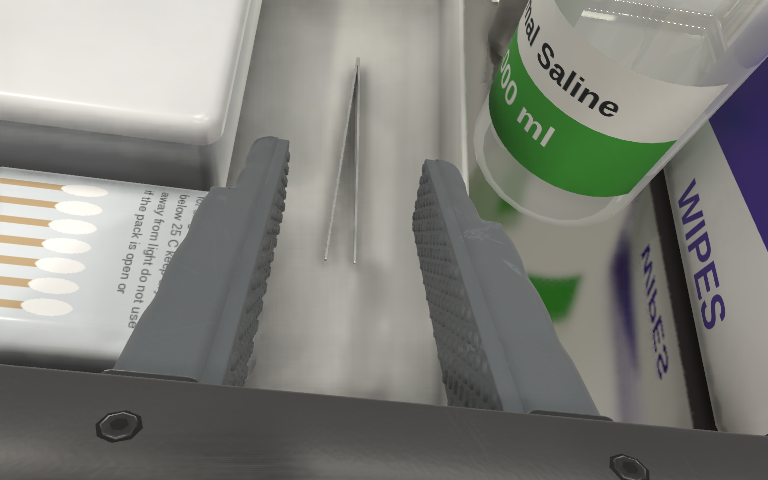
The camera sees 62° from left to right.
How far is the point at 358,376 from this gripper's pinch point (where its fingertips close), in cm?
9.8

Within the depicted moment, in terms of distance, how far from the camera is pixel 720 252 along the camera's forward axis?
0.930 ft

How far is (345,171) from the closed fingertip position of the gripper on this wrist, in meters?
0.112

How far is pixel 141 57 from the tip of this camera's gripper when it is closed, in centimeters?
9.7

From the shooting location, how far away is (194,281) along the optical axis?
0.117 metres

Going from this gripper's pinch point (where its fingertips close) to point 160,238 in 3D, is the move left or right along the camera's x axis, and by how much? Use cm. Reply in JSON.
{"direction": "left", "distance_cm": 7.0}

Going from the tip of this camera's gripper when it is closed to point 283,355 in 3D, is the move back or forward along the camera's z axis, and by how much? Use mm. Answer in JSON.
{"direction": "forward", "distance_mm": 62}

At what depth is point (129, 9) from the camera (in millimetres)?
245

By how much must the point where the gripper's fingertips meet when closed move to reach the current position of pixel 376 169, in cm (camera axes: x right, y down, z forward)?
(0.6, -1.7, 11.4)

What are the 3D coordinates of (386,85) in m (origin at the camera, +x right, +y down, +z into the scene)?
(0.001, -0.084, 0.349)

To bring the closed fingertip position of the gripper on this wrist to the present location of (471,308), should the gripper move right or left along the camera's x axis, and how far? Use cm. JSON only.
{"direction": "right", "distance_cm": 2.7}

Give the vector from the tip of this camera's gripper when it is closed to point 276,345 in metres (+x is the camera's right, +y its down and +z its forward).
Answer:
(-0.035, 0.063, 0.063)

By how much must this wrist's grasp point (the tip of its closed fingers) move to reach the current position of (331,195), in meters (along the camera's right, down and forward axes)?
(-0.015, -0.003, 0.103)

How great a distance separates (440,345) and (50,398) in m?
0.093

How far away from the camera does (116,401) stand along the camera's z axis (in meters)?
0.073

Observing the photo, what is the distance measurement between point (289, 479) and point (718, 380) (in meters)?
0.261

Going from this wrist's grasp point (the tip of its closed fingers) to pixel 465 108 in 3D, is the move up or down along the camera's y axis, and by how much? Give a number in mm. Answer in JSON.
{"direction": "up", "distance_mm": 42}

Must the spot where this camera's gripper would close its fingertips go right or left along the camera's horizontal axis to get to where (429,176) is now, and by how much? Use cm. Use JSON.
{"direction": "right", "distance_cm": 2.4}

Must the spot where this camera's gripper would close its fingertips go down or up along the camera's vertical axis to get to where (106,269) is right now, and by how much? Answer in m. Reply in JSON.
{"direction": "down", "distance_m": 0.028}

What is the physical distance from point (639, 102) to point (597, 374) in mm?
124
